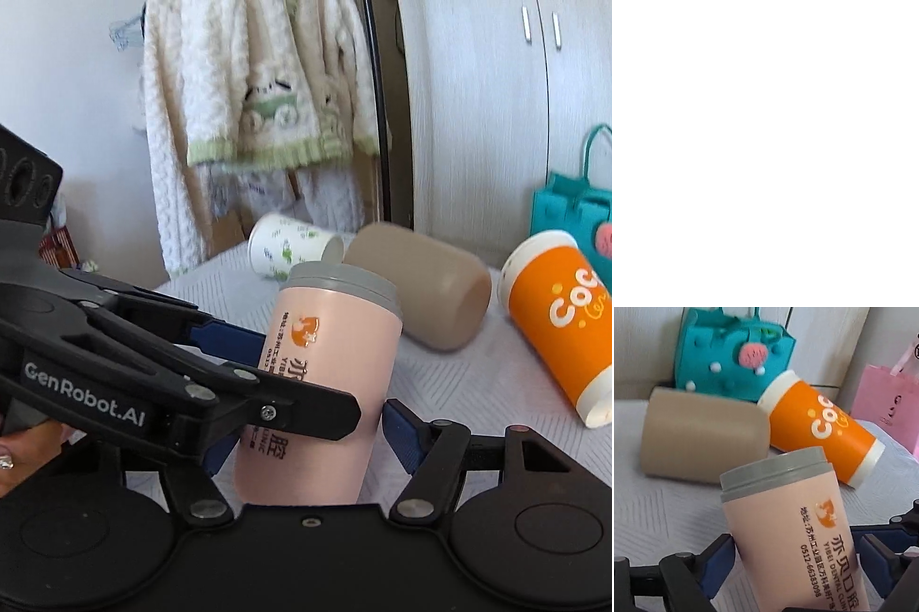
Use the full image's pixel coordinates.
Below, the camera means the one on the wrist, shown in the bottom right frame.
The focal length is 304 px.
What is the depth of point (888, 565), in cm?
10.6
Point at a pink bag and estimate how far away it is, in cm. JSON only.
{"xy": [897, 414], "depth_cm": 92.7}
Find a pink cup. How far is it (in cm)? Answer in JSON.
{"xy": [791, 539], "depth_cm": 12.6}
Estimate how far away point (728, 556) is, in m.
0.131
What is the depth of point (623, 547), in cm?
18.5
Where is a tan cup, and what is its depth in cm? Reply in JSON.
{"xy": [704, 436], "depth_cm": 23.1}
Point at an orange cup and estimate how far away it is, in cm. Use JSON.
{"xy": [822, 430], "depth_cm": 30.7}
